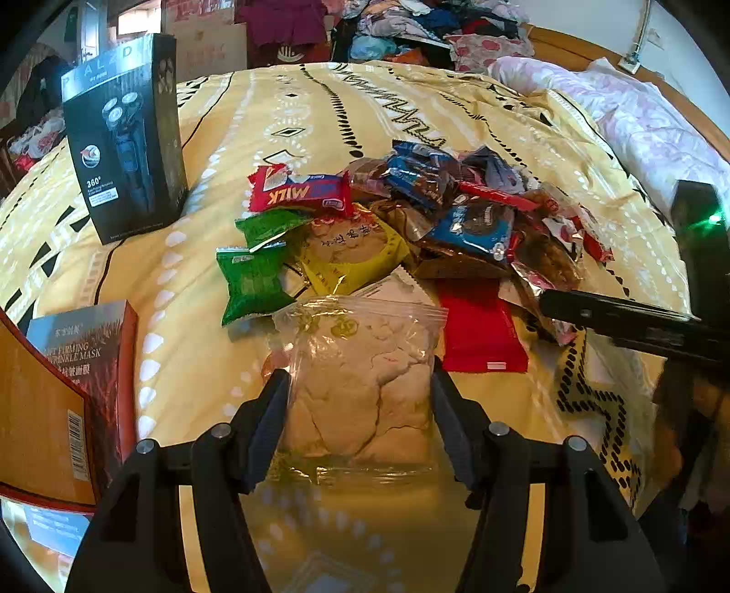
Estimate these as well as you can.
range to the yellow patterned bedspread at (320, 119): 38.1 cm
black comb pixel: not visible
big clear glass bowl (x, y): not in view
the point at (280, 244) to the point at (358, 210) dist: 7.5 cm
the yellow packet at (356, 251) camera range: 19.6 cm
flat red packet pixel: (479, 329)
